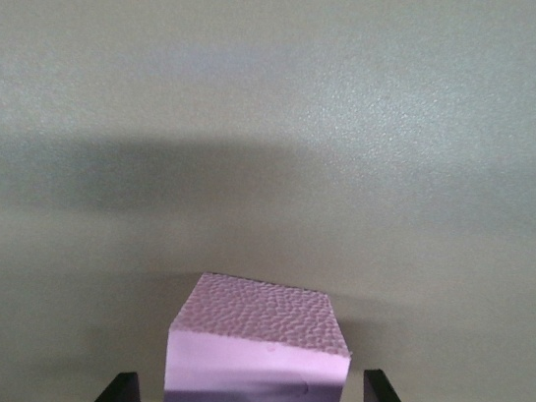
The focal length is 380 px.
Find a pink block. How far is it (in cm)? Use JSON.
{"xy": [259, 354], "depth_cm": 12.3}
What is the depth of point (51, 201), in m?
0.171
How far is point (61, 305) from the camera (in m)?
0.183
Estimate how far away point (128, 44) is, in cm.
15.6
